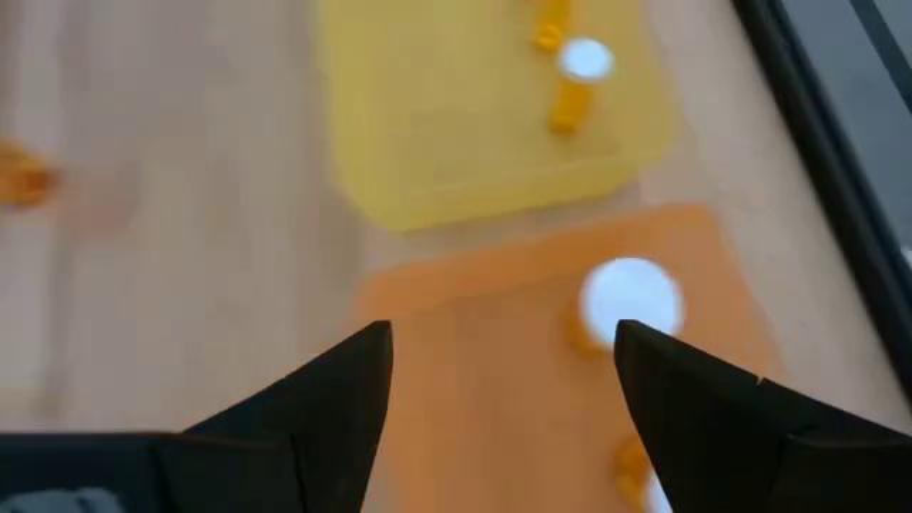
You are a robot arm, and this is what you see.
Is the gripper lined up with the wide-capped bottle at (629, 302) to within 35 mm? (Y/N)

N.

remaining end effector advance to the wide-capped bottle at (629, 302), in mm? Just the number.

98

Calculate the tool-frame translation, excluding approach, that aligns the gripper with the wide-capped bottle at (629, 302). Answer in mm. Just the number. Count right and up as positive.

[69, -39]

